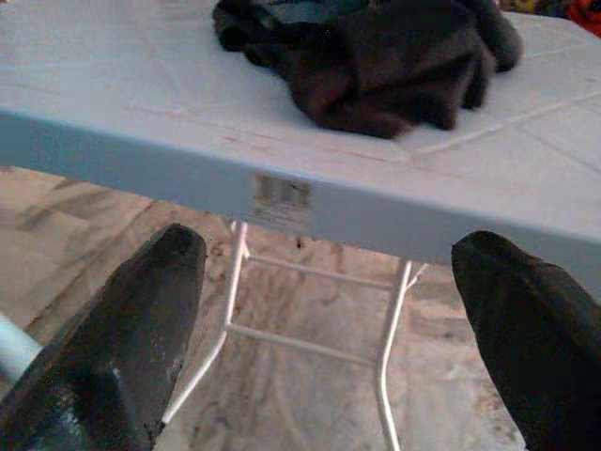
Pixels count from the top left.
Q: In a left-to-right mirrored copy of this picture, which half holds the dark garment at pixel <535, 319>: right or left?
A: Left.
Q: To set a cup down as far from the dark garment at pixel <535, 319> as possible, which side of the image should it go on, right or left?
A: Left.
